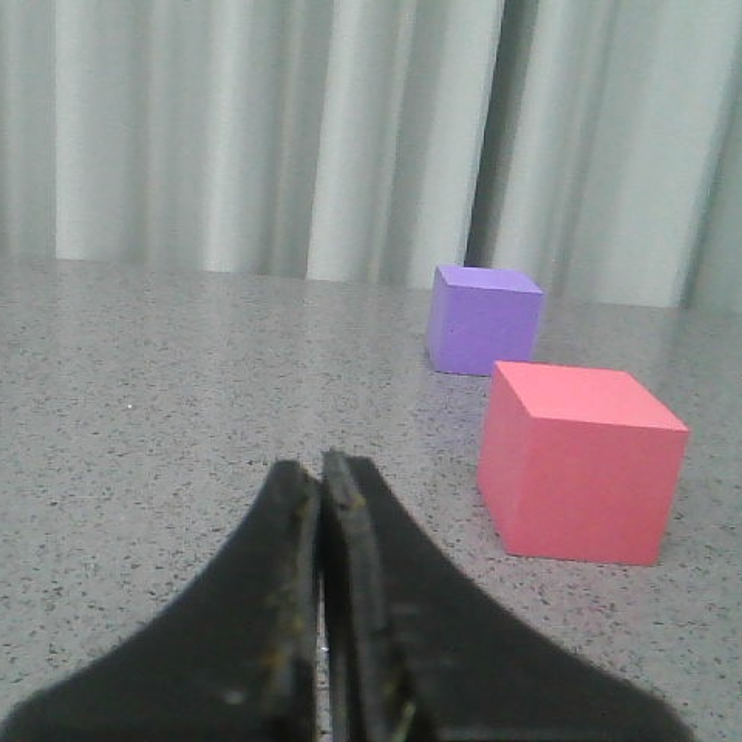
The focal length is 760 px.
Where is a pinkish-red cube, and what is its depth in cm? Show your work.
Location: (583, 449)
Endpoints: (481, 454), (678, 473)
Size in pixels = sqrt((678 - 481)^2 + (473 - 454)^2) = 198 px
Actual size ≈ 8.1 cm
Depth = focal length * actual size / size in pixels = 760 * 8.1 / 198 = 31.1 cm
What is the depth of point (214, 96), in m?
0.669
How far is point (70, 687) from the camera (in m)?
0.060
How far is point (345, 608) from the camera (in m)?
0.091
